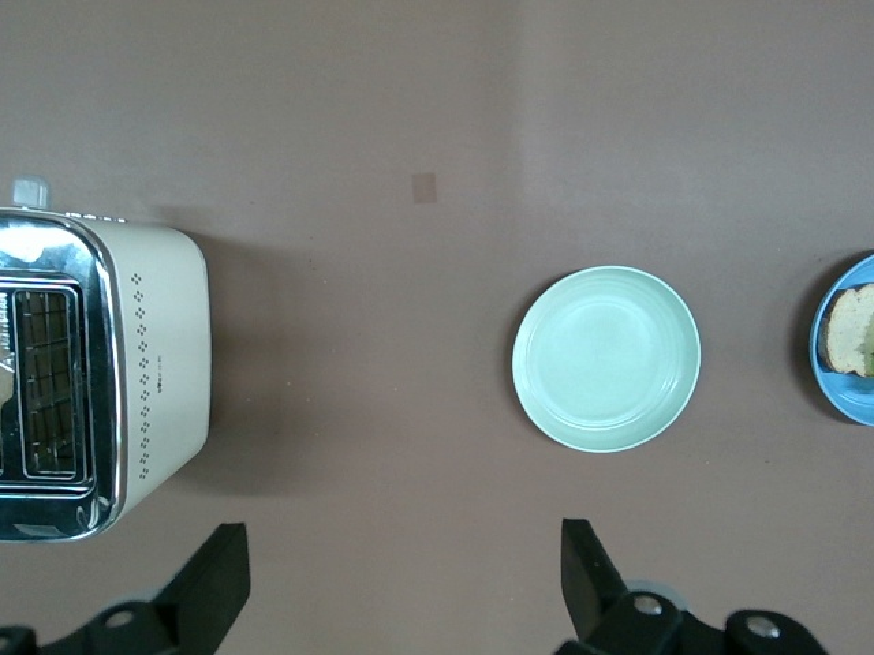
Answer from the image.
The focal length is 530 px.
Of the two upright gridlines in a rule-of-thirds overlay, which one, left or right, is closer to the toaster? left
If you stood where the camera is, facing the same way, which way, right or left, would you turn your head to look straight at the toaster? left
